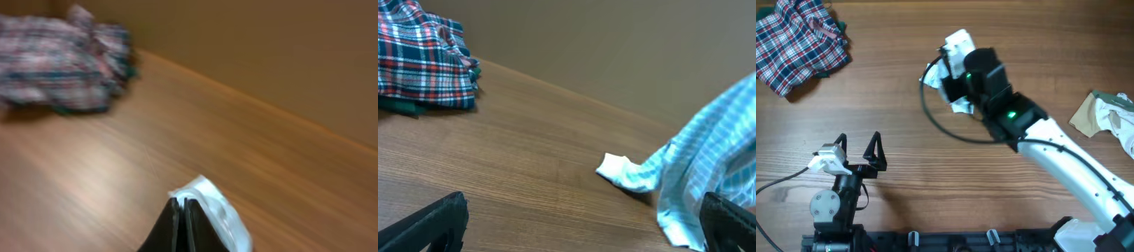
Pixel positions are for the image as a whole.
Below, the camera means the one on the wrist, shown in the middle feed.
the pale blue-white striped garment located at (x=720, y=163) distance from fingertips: 0.23 m
